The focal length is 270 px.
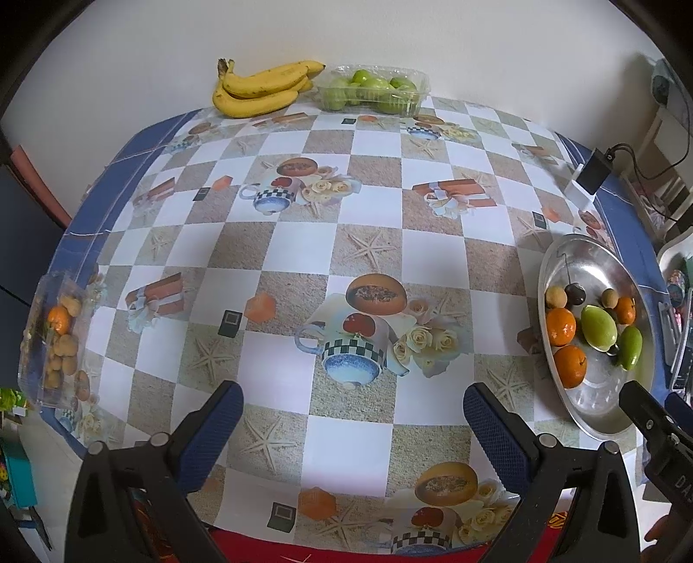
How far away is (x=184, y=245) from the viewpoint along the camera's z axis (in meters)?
0.27

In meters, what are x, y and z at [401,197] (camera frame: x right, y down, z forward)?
(0.056, -0.121, 0.280)

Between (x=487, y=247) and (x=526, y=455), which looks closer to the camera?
(x=526, y=455)

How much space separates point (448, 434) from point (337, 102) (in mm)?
480

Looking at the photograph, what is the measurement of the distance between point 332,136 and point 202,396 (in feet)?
1.20

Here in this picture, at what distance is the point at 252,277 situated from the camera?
245 millimetres

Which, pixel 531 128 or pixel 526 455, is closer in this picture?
pixel 526 455

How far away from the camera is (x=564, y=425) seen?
17.7 cm

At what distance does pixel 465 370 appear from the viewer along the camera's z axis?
206 millimetres

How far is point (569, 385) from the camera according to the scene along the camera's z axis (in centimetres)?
17.2

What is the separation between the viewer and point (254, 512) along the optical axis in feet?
0.53

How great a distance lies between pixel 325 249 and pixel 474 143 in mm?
301

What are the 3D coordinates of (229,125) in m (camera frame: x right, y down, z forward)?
(-0.223, -0.328, 0.370)

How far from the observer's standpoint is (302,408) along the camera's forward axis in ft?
0.65

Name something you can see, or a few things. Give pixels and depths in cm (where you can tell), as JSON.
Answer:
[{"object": "clear box", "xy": [54, 338]}, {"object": "desk", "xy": [347, 438], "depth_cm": 18.9}]

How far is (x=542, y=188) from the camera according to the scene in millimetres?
293

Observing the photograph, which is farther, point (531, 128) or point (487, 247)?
point (531, 128)

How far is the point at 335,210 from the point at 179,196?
0.774 feet
